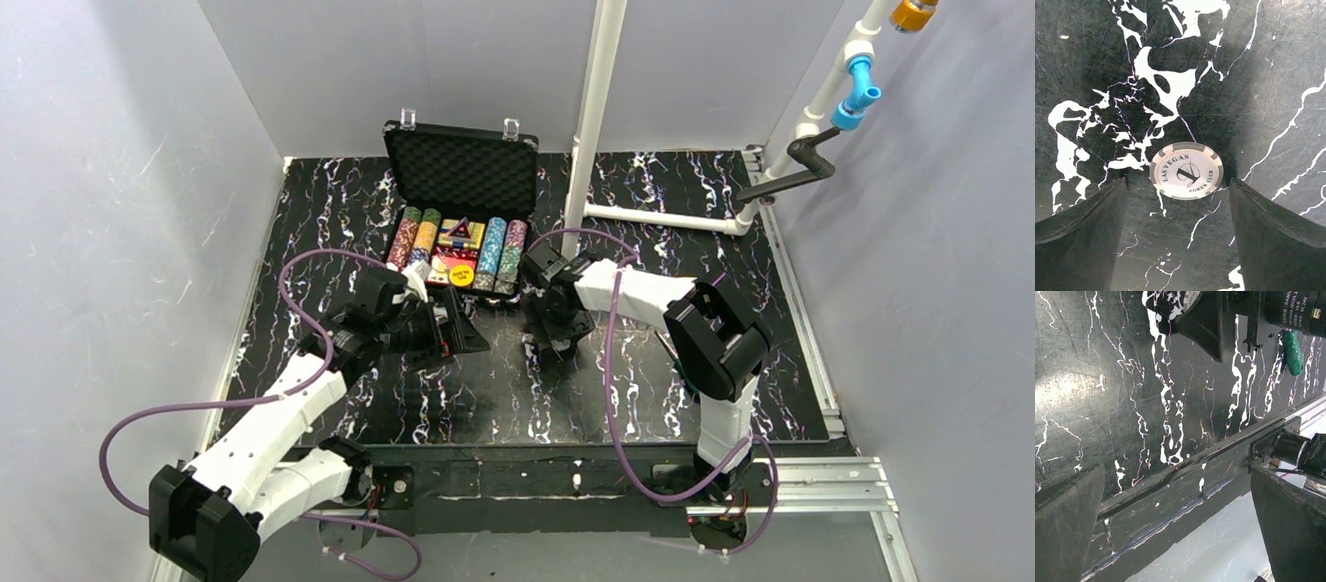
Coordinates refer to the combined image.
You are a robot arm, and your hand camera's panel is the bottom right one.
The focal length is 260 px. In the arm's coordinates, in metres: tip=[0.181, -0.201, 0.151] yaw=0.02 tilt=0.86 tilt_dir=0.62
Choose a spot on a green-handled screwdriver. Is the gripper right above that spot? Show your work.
Green-handled screwdriver: at (1293, 352)
Where the gripper would land: (1073, 412)
Gap right in the picture ≈ 0.390 m
Gap up in the picture ≈ 0.026 m
Picture right, in the arm's axes = (cos(yaw), sin(yaw)) = (cos(0.02), sin(0.02)) = (1.000, 0.020)
Picture up, in the arm's axes = (-sin(yaw), cos(yaw)) = (-0.020, 1.000)
Move = gap right * picture right + gap up * picture up = 0.390 * (1.000, 0.020) + 0.026 * (-0.020, 1.000) = (0.389, 0.034) m
Target = tip + move = (0.181, -0.201) + (0.389, 0.034) = (0.570, -0.167) m
Distance to move = sqrt(0.389^2 + 0.034^2) = 0.390 m
Lined up (within 0.02 m)? 0.390 >= 0.02, so no
